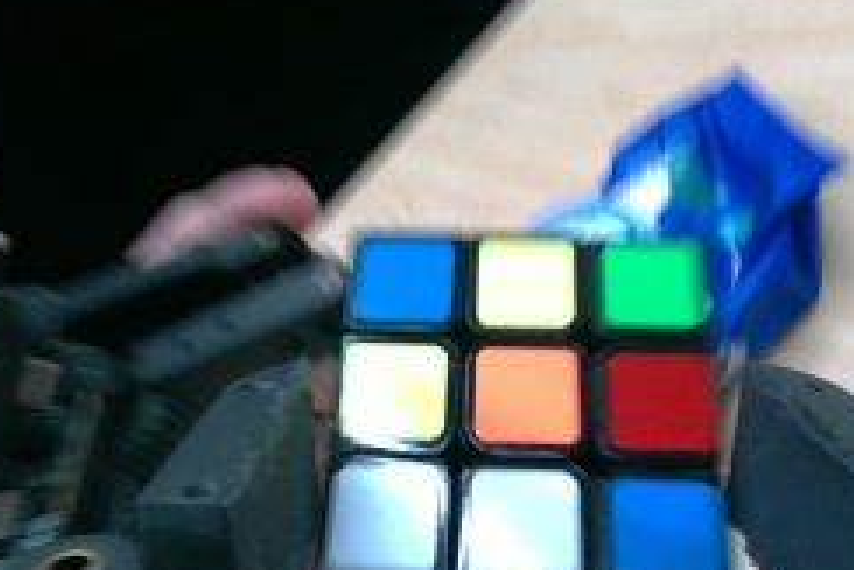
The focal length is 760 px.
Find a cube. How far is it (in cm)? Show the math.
Location: (530, 417)
Edges: (339, 426), (716, 440)
Size in the image = sqrt((716 - 339)^2 + (440 - 426)^2) = 377 px
True size ≈ 5.4 cm
Distance from the camera = focal length * true size / size in the image = 760 * 5.4 / 377 = 10.9 cm
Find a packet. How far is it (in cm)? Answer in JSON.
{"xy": [736, 215], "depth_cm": 28.4}
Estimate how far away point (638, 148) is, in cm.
31.4
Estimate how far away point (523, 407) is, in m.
0.11
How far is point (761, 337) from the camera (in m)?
0.25
